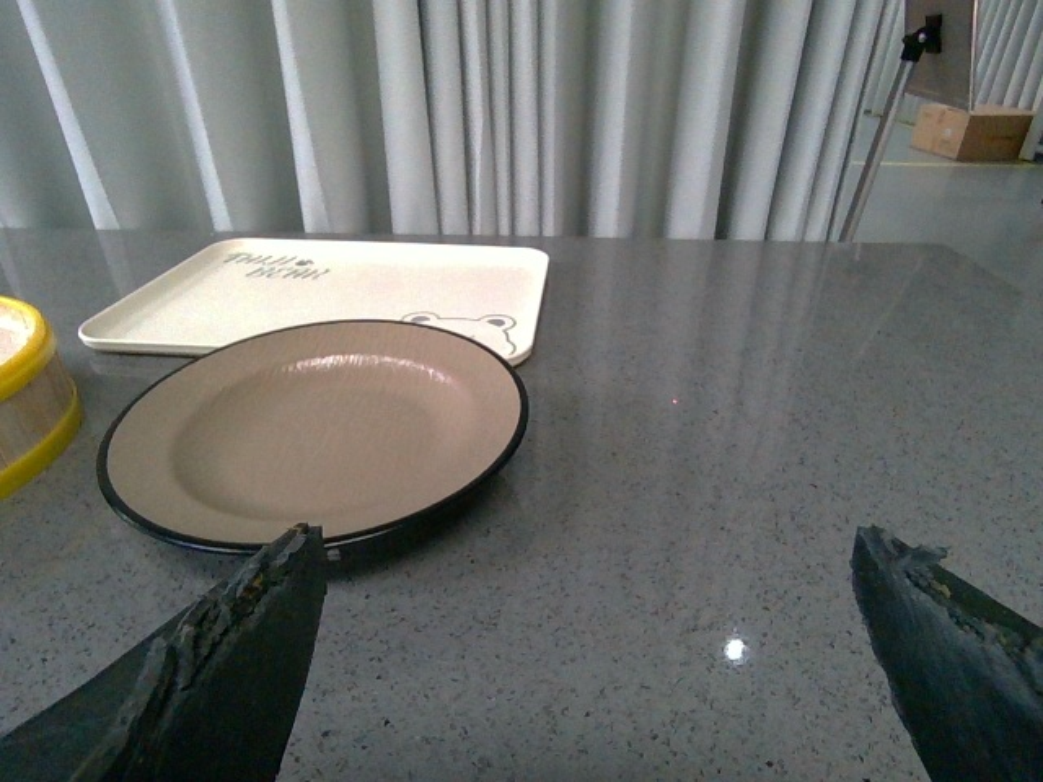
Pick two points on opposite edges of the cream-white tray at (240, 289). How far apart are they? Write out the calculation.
Actual span ≈ 37.6 cm
Opposite edges: (130, 293), (541, 305)
Span in the image = √((541 - 130)² + (305 - 293)²) = 411 px
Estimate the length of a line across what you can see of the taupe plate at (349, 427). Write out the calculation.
Actual span ≈ 21.3 cm
Opposite edges: (102, 446), (525, 423)
Span in the image = √((525 - 102)² + (446 - 423)²) = 424 px
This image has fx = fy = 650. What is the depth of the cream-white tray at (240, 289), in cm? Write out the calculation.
Depth = focal length · actual span / span in the image = 650 · 37.6 / 411 = 59.5 cm
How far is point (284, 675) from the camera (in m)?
0.09
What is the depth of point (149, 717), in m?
0.06
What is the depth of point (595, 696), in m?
0.26
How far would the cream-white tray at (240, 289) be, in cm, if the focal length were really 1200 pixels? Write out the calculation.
Depth = focal length · actual span / span in the image = 1200 · 37.6 / 411 = 109.8 cm
